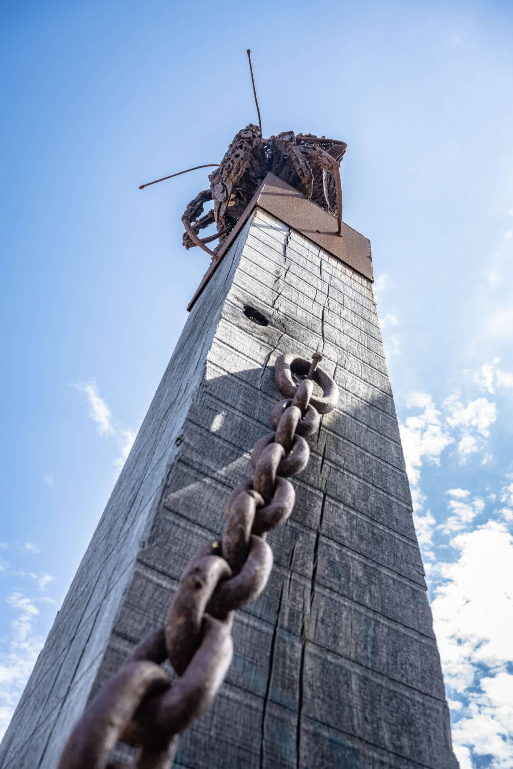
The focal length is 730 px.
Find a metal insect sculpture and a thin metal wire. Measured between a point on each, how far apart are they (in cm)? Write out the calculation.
Metal insect sculpture: pixel (252, 171), depth ≈ 154.2 cm
Thin metal wire: pixel (254, 88), depth ≈ 167.4 cm
Difference in the image plane ≈ 22.9 cm
Depth difference = 167.4 - 154.2 = 13.2 cm
Distance = √(difference in the image plane² + depth difference²) = √(22.9² + 13.2²) = 26.4 cm
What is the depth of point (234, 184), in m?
1.510
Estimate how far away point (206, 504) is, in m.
0.795
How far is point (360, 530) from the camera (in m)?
0.870
